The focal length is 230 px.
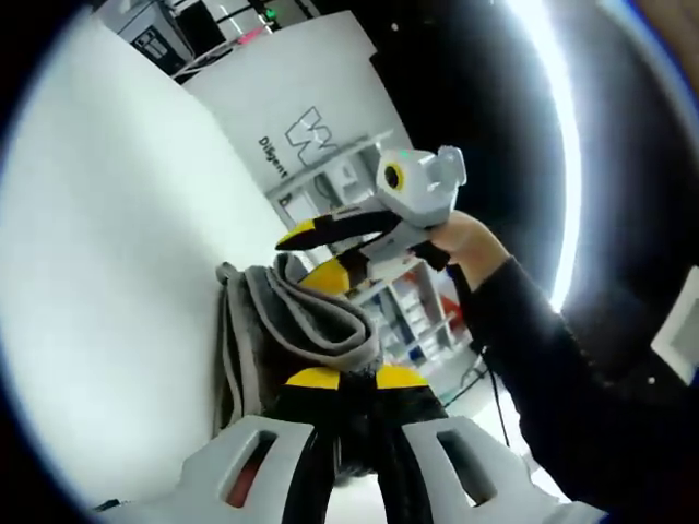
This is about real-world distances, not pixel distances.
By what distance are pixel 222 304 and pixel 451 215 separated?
242 millimetres

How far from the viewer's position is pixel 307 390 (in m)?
0.085

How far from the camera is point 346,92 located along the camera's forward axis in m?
2.580

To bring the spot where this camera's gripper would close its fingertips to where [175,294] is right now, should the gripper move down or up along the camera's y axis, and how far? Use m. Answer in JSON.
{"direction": "up", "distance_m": 0.029}

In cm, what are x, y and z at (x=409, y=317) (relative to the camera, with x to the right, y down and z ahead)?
(90.4, 91.0, 363.1)

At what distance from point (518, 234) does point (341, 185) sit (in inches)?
101.21

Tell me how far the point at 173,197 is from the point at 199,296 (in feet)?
0.366

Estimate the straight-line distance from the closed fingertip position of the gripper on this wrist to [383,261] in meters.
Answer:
0.124

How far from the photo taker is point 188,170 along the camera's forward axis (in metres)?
0.235

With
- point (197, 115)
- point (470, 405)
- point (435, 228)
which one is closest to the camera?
point (435, 228)

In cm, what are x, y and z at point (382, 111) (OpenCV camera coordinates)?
(42.5, -217.2, 284.9)

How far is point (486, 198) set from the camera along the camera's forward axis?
112.99 inches

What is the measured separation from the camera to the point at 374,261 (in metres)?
0.231

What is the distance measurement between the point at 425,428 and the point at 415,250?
20.4cm

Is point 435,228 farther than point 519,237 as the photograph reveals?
No

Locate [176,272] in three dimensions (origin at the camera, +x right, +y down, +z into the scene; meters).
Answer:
(-0.124, 0.008, 0.127)

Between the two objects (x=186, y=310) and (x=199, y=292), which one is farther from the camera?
(x=199, y=292)

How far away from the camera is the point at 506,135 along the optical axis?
2005 millimetres

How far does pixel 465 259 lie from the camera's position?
0.248 meters

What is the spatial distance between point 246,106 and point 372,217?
10.032ft

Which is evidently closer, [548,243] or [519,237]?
[548,243]

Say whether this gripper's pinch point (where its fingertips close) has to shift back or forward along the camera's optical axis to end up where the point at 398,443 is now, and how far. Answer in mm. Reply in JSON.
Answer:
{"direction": "back", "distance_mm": 65}

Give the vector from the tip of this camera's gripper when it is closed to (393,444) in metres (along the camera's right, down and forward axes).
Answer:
(0.016, 0.011, -0.066)

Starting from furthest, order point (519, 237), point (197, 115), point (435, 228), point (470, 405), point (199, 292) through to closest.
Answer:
point (470, 405), point (519, 237), point (197, 115), point (435, 228), point (199, 292)

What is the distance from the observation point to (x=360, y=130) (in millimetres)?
2863

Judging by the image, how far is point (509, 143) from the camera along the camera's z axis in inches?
80.26

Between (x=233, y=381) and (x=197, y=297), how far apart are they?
2.67 inches
